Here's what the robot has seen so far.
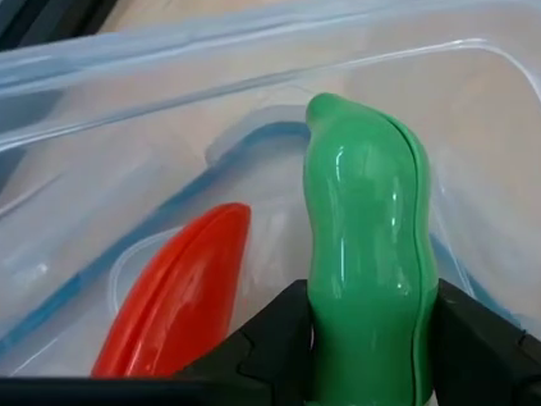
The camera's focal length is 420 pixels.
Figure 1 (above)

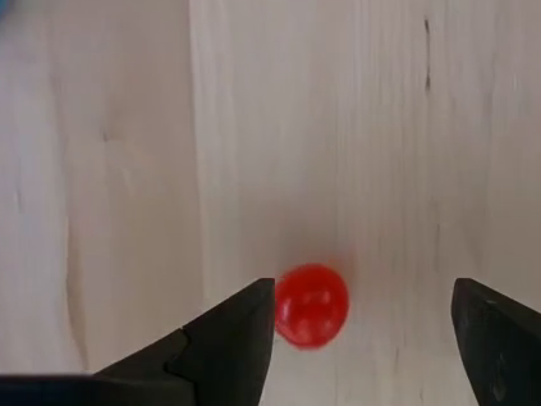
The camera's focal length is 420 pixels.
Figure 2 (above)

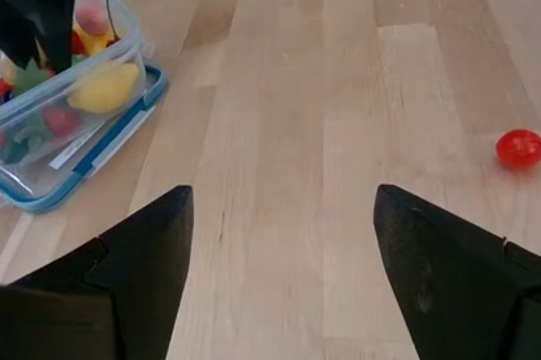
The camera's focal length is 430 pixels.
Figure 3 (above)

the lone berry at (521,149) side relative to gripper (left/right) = right
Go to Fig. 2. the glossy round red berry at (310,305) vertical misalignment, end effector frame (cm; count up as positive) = -0.6
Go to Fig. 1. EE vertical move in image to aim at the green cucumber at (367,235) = up
